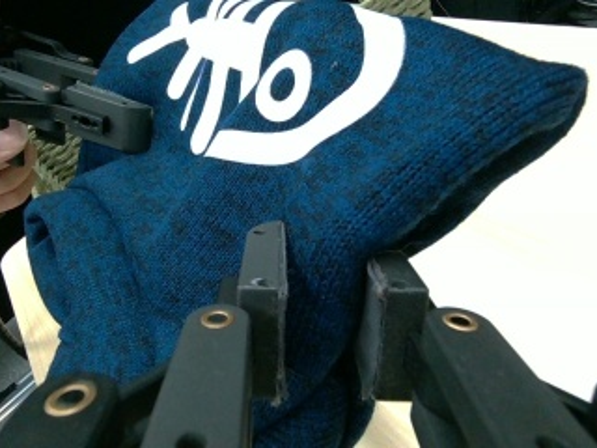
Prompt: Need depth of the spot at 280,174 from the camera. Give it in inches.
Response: ~4.0 inches.

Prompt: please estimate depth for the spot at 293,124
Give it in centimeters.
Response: ~10.5 centimeters.

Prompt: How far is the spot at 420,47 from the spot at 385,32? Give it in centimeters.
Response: ~1.1 centimeters.

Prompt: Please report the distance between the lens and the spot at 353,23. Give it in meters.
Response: ~0.098 meters.

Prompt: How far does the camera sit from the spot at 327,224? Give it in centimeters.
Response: ~8.4 centimeters.

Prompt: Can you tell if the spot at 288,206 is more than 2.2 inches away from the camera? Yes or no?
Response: Yes.

